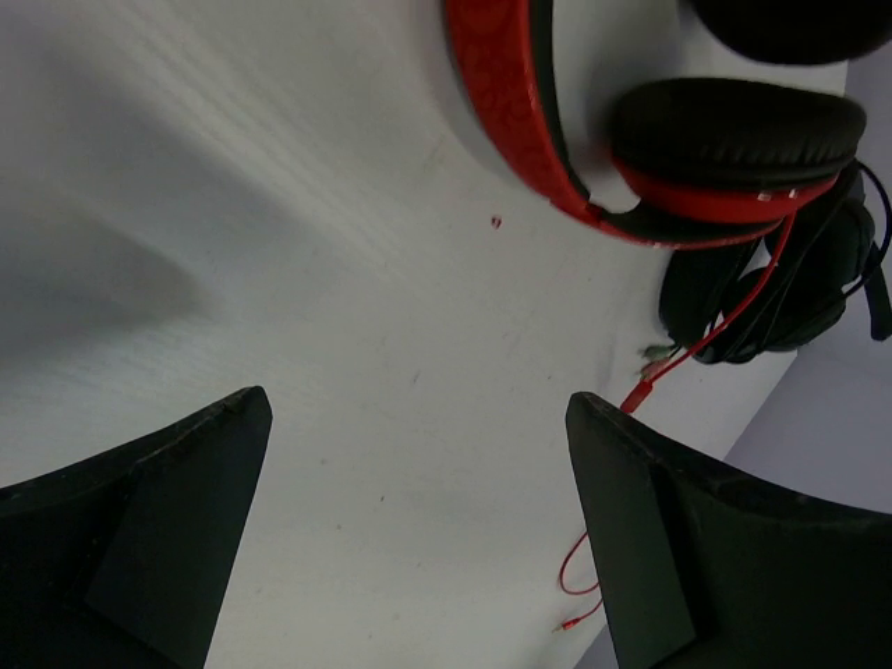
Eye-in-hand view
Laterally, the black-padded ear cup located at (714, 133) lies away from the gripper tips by 10.2 cm to the right.
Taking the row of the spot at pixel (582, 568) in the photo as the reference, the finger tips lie above it.
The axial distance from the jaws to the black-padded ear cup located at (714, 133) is 9.4 cm.
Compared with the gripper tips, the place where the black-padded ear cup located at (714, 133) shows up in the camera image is higher.
